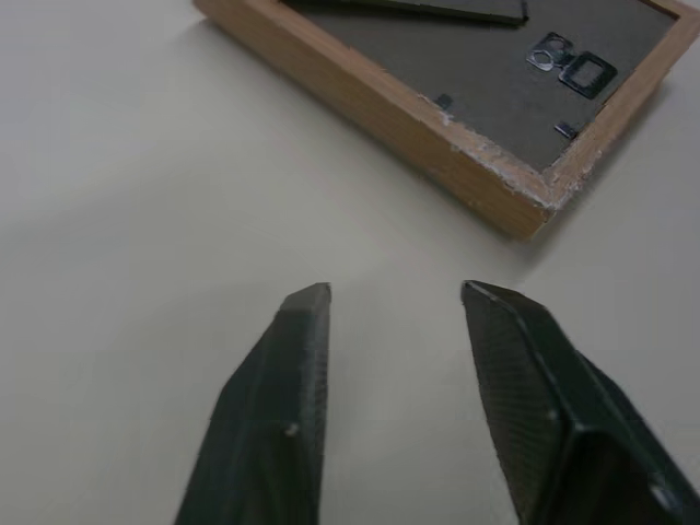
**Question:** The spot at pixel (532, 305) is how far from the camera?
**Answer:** It's about 0.077 metres away.

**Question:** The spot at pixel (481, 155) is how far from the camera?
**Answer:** It's about 0.135 metres away.

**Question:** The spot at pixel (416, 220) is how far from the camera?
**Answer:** It's about 0.149 metres away.

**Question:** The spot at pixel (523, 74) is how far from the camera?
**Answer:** It's about 0.161 metres away.

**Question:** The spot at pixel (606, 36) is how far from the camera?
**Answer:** It's about 0.175 metres away.

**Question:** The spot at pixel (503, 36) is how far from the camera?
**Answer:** It's about 0.171 metres away.

